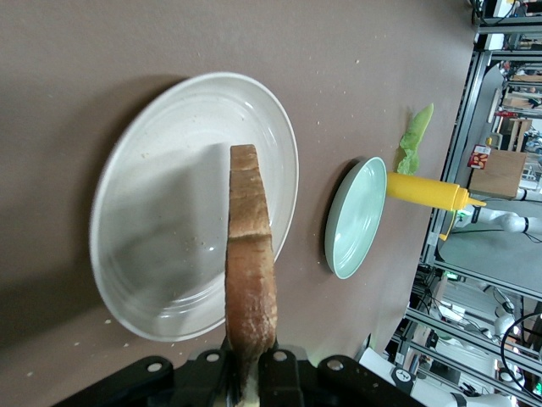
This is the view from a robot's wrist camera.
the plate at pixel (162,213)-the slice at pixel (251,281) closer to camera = slice
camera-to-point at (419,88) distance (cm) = 70
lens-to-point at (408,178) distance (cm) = 60
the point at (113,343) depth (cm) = 22
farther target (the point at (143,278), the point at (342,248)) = point at (342,248)
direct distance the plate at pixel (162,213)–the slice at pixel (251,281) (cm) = 13
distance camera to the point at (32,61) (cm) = 15
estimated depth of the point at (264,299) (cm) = 11
